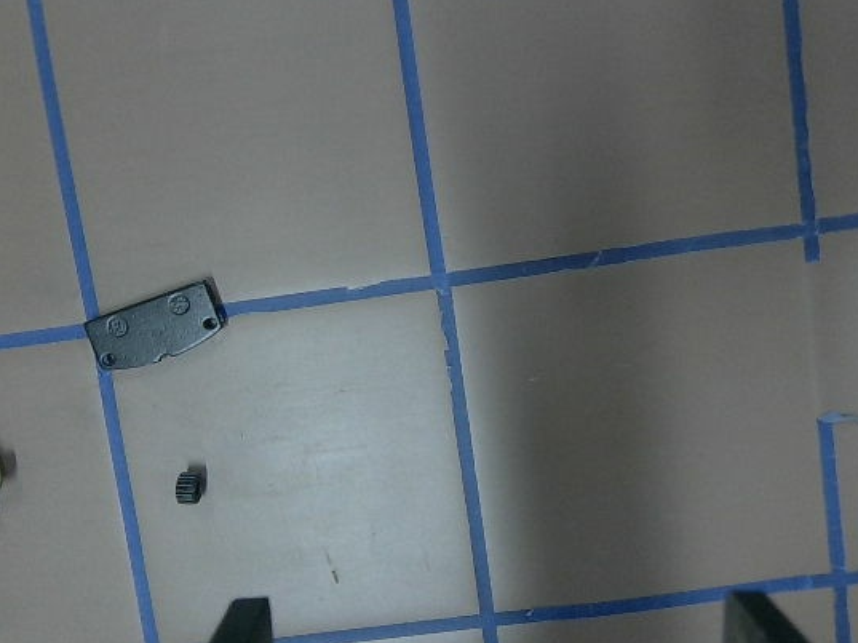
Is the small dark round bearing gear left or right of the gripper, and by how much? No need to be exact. Left by 180mm.
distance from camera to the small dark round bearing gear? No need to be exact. Around 504mm.
